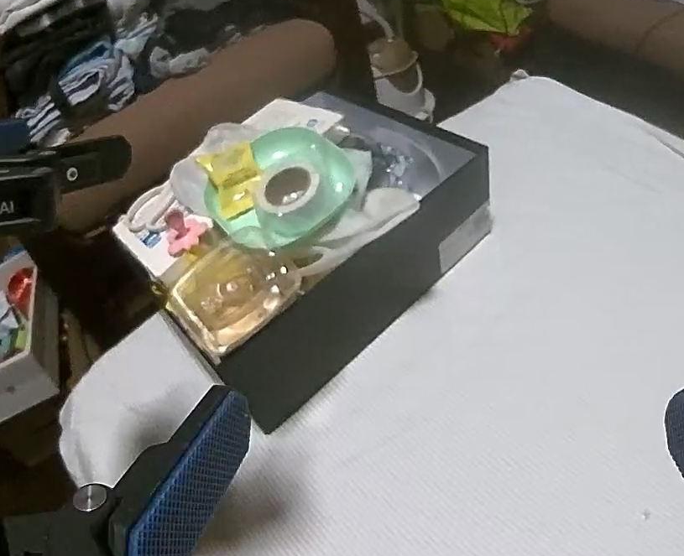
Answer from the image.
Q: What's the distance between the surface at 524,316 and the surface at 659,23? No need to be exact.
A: 90 cm
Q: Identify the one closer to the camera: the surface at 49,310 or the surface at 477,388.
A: the surface at 477,388
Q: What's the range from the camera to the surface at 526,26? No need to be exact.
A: 133 cm
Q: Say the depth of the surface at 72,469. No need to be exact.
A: 49 cm
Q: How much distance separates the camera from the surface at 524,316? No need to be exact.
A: 49 cm
